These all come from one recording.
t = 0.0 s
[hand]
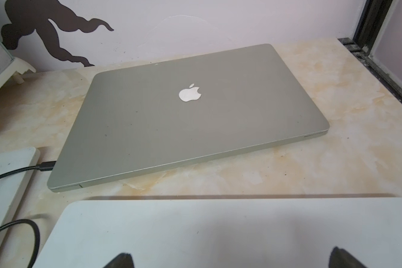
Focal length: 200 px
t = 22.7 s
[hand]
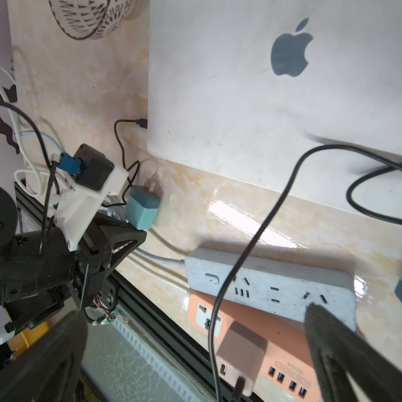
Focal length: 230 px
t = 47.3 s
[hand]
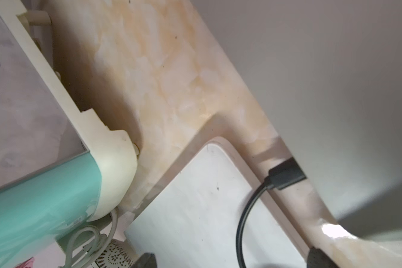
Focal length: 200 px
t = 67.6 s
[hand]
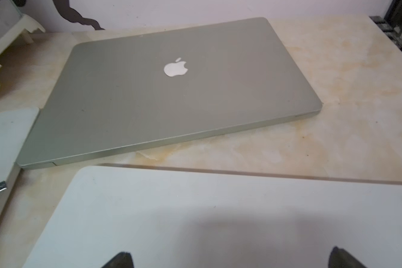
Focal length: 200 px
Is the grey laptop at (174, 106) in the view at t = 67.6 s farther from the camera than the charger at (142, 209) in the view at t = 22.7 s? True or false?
False
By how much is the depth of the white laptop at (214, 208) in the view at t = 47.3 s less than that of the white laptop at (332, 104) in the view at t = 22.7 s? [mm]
37 mm
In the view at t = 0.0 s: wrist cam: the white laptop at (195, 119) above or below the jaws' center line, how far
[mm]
7 mm up
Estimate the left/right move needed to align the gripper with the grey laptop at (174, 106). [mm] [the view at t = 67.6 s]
67 mm left
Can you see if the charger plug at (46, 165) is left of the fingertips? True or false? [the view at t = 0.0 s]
True
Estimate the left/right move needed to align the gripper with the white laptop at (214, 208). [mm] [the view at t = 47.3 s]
12 mm left
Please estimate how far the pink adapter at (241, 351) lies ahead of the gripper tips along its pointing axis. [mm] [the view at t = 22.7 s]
74 mm
